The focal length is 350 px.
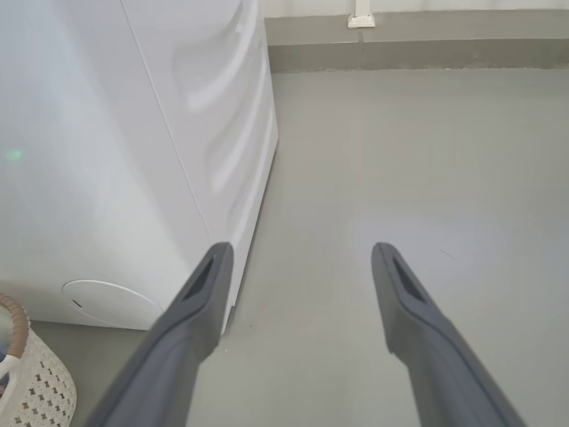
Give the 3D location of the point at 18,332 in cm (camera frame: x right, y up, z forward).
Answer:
(-22.3, -10.0, 29.7)

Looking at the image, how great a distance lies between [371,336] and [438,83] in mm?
662

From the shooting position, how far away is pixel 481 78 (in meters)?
0.819

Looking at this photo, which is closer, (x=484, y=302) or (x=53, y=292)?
(x=53, y=292)

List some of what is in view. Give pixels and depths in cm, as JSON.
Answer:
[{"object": "round cap", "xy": [110, 300], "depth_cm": 36.4}, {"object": "white washing machine", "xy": [50, 119], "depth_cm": 19.7}, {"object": "basket", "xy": [14, 376], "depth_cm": 28.3}]

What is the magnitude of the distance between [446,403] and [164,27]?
0.860 feet

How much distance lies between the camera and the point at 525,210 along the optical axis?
0.521 meters

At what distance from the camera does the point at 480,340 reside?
1.302 feet

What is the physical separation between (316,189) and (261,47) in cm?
23.9

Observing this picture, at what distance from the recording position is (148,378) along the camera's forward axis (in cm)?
6.4

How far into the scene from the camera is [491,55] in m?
0.834

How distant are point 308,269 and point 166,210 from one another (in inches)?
10.48

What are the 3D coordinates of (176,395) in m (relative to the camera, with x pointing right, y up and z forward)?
(-0.020, -0.033, 0.066)

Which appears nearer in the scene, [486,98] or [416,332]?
[416,332]

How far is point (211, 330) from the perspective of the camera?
85 millimetres

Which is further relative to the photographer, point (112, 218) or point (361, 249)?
point (361, 249)

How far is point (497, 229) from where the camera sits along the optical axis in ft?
1.644

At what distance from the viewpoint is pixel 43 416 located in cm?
32.6
